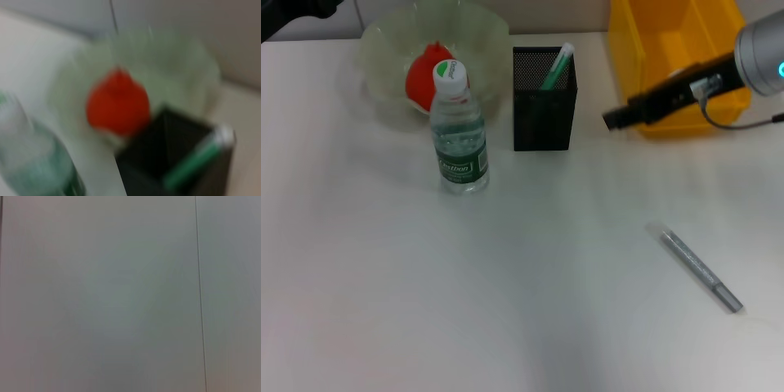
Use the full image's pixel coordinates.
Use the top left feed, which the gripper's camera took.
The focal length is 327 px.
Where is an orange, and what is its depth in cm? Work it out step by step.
Pixel: (118, 105)
Edge pixels: (96, 129), (140, 84)
Size in pixels = √((140 - 96)² + (129 - 84)²) = 63 px
True size ≈ 7.5 cm
Distance = focal length × true size / size in pixels = 327 × 7.5 / 63 = 38.9 cm
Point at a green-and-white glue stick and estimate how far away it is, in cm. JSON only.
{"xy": [197, 159], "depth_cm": 27.1}
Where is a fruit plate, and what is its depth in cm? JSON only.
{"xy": [191, 65], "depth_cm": 42.0}
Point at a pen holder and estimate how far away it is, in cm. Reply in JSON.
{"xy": [180, 184], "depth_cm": 28.8}
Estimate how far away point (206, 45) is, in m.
0.44
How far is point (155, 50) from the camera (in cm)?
46.6
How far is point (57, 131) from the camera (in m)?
0.44
